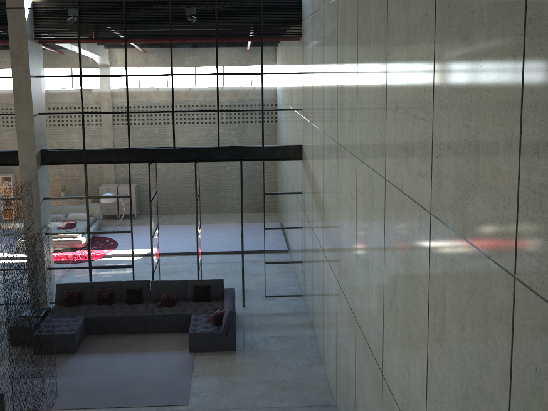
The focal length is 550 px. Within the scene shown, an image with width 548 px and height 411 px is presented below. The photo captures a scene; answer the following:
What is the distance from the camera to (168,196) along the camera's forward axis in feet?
70.7

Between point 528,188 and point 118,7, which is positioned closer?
point 528,188

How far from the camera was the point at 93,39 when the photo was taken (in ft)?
40.7

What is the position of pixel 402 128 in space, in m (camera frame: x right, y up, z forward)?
(1.26, 0.75, 5.39)

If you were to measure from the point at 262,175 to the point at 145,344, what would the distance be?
1066 centimetres

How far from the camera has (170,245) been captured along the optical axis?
1793 cm

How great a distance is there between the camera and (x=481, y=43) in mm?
3587

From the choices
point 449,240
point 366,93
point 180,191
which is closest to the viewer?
point 449,240

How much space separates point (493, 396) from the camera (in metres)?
3.84

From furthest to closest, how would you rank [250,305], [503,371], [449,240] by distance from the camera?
[250,305], [449,240], [503,371]

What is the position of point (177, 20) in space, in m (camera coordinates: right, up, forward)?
(-2.29, 4.34, 12.47)

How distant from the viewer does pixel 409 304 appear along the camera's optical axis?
5.54 m

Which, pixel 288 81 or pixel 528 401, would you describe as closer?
pixel 528 401

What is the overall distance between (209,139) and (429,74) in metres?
9.14

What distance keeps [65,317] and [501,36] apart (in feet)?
37.1

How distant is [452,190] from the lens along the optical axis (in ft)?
14.0

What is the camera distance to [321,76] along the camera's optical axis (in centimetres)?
1014

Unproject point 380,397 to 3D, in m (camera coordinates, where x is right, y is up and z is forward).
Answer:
(1.23, -2.21, 6.88)

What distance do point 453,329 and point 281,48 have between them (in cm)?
965

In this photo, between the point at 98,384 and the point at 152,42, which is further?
the point at 152,42

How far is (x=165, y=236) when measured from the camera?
18.8 meters

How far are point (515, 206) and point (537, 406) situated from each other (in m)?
1.10

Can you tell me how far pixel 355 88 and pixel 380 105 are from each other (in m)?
1.32
